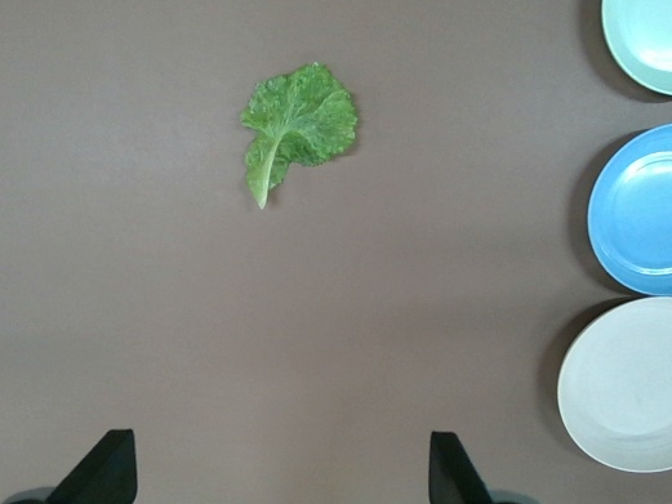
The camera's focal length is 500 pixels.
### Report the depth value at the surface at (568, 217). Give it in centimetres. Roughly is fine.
The depth is 61 cm.

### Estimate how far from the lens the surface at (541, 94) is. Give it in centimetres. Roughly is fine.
59 cm from the camera.

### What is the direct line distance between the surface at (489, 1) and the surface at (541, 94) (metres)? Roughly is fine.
Somewhere around 0.12 m.

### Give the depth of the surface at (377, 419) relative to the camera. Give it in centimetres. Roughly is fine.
Maybe 64 cm.

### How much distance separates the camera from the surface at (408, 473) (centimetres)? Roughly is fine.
Maybe 65 cm.

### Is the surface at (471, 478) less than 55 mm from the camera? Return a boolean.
false

